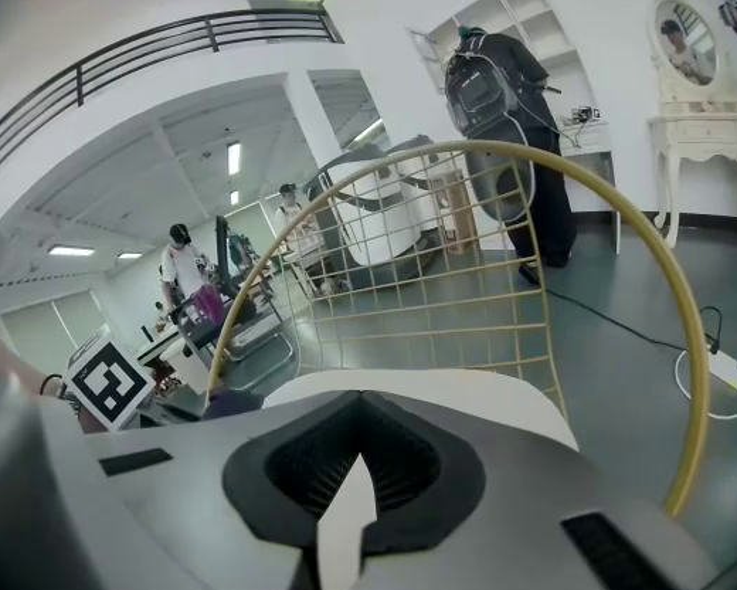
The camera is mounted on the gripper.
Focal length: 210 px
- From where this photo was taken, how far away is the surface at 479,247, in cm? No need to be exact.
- 171 centimeters.
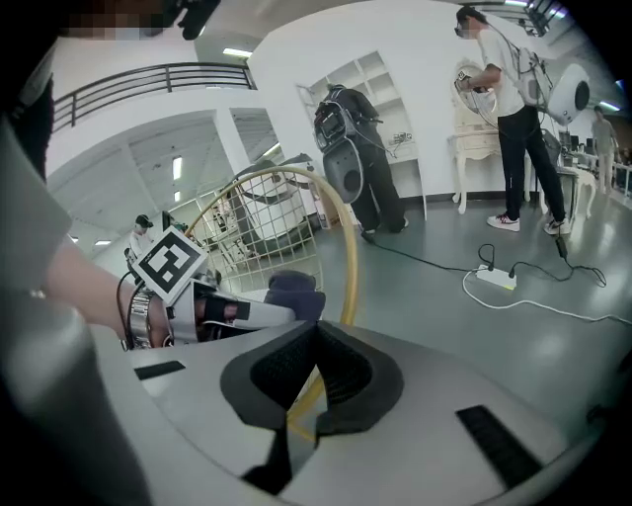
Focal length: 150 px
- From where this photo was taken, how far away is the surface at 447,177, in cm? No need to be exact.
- 133 centimeters.
